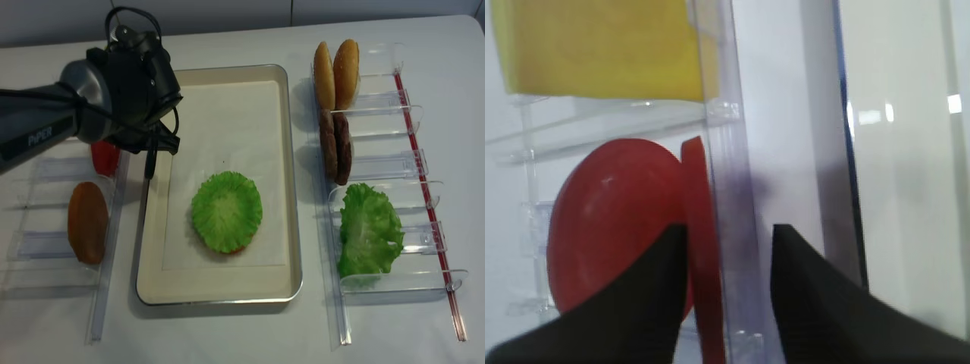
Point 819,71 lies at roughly 6.2 inches from the camera.
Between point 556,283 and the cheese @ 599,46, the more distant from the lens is the cheese @ 599,46.
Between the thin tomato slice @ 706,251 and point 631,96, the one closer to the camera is the thin tomato slice @ 706,251.
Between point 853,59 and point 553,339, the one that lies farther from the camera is point 853,59.
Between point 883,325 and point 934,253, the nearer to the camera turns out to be point 883,325.
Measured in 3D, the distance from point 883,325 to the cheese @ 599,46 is 5.3 inches.
